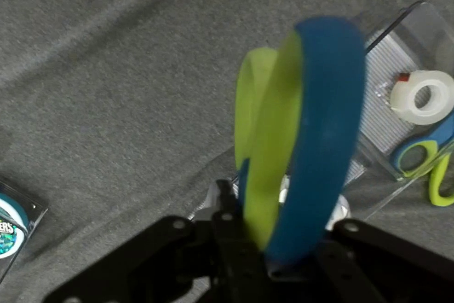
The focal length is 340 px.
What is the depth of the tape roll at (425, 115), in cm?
34.0
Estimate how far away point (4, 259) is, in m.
0.381
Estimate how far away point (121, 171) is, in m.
0.394
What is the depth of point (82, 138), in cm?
38.6
